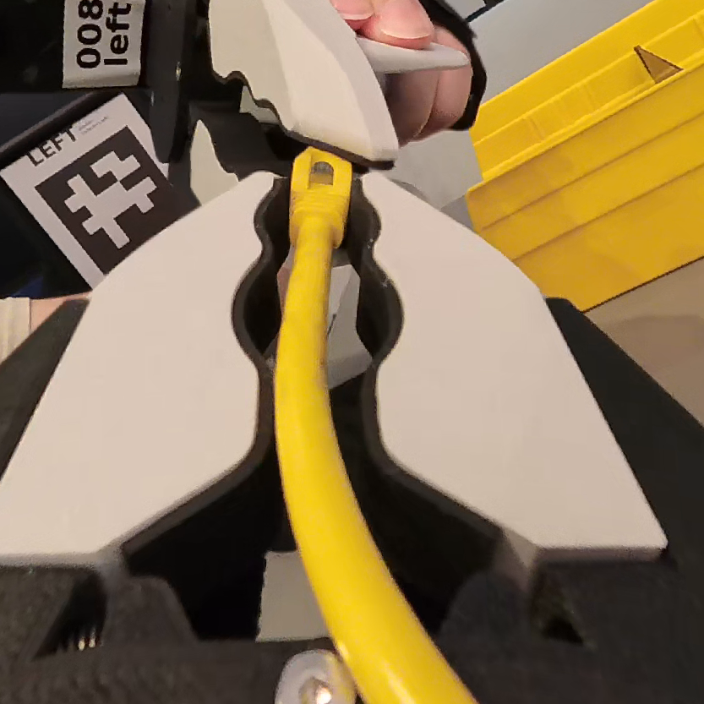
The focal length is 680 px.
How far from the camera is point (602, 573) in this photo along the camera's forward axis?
68mm

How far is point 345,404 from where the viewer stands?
1.346ft

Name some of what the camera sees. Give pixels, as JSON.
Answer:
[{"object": "yellow cord", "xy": [306, 420]}]

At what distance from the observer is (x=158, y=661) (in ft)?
0.19

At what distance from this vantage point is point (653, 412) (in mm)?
82

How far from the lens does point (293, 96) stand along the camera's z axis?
134mm

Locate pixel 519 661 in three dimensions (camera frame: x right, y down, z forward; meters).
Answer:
(0.013, 0.022, 0.058)

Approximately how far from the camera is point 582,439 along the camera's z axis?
0.08 metres

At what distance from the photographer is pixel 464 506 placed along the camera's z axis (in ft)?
0.24

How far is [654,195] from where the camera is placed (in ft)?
1.17
